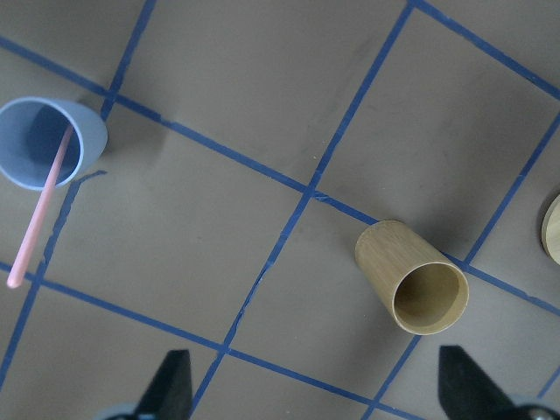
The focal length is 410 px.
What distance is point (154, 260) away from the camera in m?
0.498

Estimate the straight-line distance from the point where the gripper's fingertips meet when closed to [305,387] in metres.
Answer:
0.454

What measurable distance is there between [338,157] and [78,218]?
313mm

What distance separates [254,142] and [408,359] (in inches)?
14.69

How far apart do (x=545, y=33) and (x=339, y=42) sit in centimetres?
24.3

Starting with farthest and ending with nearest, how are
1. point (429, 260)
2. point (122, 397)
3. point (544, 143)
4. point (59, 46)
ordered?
point (122, 397)
point (544, 143)
point (59, 46)
point (429, 260)

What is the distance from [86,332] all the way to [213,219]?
22.2 centimetres

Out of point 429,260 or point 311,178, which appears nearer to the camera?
point 429,260

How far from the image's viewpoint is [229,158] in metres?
0.472

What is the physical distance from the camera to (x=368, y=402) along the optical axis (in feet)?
1.935

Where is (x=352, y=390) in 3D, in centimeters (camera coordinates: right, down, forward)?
(10.0, 25.8, 58.1)

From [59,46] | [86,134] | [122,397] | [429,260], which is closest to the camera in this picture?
[86,134]

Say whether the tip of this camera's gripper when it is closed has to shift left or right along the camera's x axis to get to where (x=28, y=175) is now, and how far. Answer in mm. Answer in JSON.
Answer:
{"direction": "left", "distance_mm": 249}

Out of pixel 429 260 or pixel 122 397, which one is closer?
pixel 429 260

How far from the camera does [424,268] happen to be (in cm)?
48.3

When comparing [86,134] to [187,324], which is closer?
[86,134]

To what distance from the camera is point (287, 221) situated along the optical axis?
1.641 feet

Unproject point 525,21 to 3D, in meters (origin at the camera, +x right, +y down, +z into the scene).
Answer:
(0.277, -0.215, 0.459)

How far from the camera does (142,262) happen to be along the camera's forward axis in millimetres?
497

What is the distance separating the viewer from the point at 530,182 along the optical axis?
1.693ft

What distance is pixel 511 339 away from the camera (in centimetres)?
58.3

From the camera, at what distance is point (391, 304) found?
1.307ft

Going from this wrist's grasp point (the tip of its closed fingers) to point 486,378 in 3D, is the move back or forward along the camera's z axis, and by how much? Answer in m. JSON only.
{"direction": "back", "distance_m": 0.039}

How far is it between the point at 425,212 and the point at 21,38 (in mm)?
495

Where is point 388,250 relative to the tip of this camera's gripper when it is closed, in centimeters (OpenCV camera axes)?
(10.3, -1.4, 28.0)

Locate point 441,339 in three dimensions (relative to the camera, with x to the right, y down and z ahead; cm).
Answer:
(22.4, 18.1, 57.1)

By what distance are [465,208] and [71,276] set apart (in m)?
0.496
